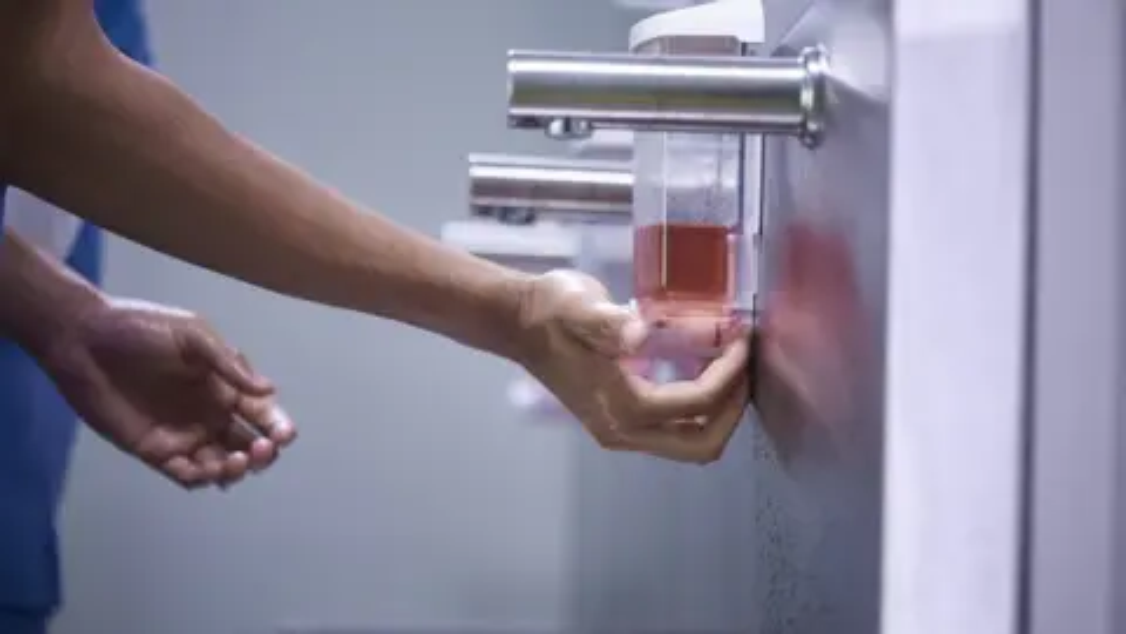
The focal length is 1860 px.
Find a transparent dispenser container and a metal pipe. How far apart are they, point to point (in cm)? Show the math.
Transparent dispenser container: at (688, 226), depth ~ 126.8 cm
Metal pipe: at (669, 92), depth ~ 101.8 cm
Gap across the image ~ 6.7 cm
Depth gap = 126.8 - 101.8 = 25.0 cm
Straight-line distance = sqrt(gap across the image**2 + depth gap**2) = sqrt(6.7**2 + 25.0**2) = 25.9 cm
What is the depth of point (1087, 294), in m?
0.865
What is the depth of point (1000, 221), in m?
0.883
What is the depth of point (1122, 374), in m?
0.861
